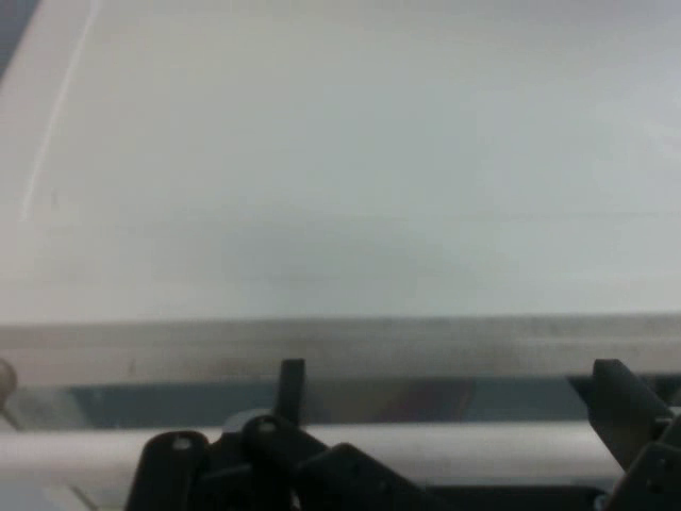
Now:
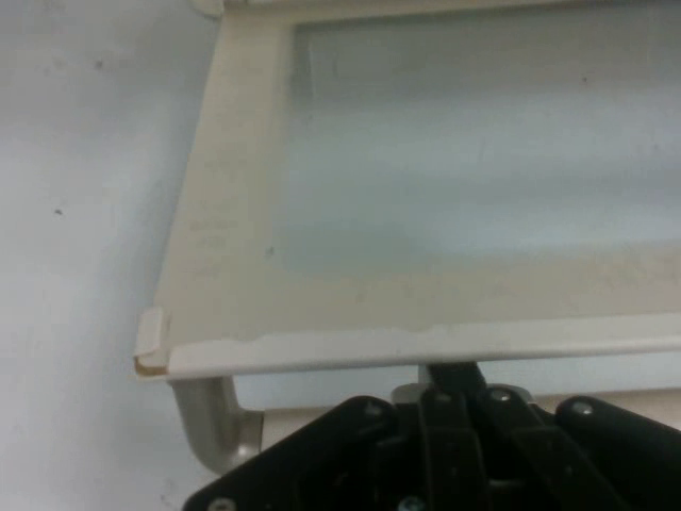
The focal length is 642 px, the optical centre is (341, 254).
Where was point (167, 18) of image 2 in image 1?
out of view
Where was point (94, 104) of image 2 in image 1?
out of view
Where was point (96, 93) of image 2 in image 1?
out of view
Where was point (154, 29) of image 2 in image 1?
out of view
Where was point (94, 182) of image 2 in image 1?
out of view
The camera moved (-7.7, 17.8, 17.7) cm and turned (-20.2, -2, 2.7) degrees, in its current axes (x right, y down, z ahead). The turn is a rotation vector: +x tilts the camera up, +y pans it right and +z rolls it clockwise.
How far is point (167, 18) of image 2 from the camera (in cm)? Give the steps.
Match in image 1: out of view, so can't triangulate
Estimated depth ~ 35.6 cm
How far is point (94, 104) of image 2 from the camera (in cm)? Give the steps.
Match in image 1: out of view, so can't triangulate
Estimated depth ~ 33.3 cm
